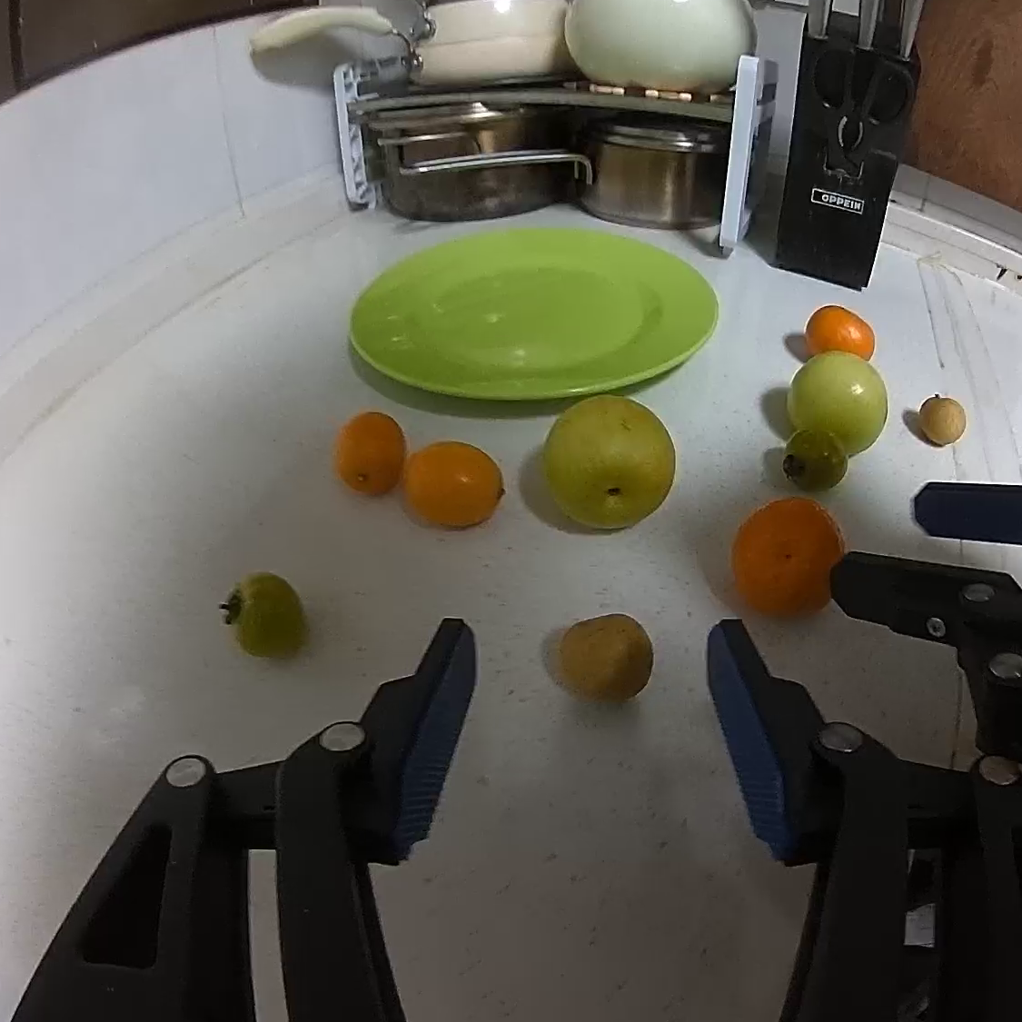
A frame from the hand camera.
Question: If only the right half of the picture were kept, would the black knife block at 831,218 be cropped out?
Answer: No

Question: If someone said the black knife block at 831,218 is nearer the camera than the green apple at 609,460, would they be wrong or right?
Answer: Wrong

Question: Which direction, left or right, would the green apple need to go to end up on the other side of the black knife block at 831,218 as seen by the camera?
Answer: Right

